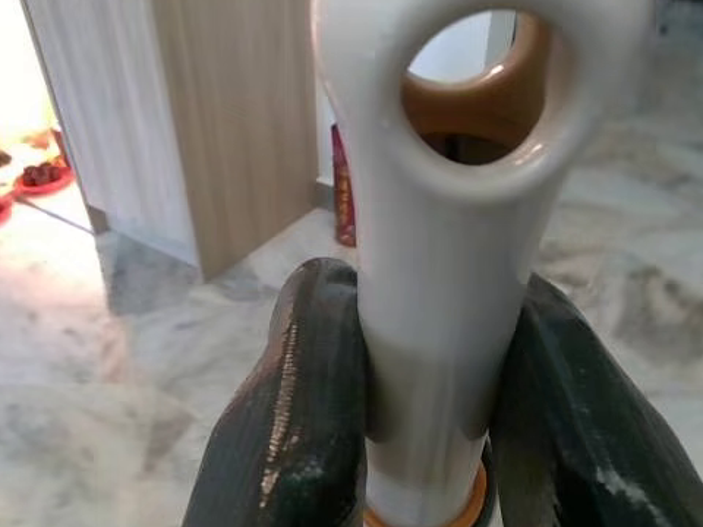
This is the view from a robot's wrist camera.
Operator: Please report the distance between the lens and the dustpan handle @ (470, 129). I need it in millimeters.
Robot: 64mm
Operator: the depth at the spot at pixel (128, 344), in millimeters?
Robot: 1162mm
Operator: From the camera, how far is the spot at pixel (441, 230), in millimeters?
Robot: 61mm
